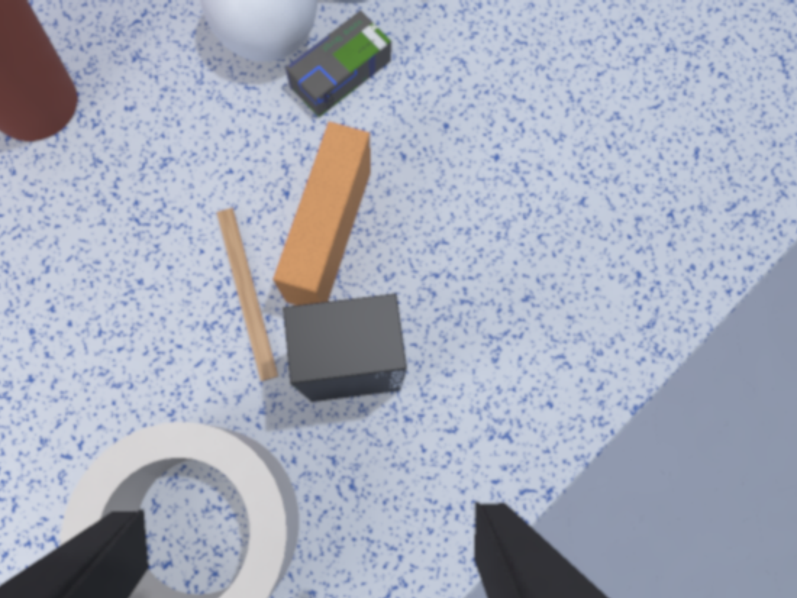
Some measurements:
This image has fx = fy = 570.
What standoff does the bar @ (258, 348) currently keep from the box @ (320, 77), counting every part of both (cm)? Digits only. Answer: 8.4
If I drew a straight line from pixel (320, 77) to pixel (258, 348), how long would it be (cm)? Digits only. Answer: 17.6
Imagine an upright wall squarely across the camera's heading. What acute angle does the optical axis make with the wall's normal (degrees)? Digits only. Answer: 74
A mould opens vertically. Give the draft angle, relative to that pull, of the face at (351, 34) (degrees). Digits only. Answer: 90
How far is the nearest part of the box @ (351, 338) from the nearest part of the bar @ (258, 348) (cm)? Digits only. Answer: 1.8
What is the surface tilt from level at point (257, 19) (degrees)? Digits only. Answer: 62
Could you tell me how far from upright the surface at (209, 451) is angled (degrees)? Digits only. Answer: 90
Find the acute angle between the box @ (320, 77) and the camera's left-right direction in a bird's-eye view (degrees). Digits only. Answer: 42
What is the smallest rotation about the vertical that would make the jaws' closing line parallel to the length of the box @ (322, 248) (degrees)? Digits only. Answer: 72
